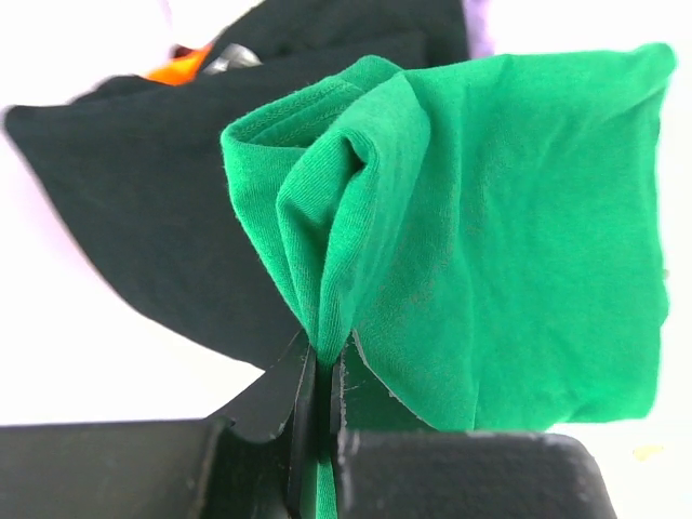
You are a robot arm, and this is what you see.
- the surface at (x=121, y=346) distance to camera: 14.6 inches.
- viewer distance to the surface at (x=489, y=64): 7.0 inches.
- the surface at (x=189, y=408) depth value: 16.7 inches.
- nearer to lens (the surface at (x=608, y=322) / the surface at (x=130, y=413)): The surface at (x=608, y=322).
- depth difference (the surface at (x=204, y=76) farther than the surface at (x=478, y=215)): 1.4 inches.
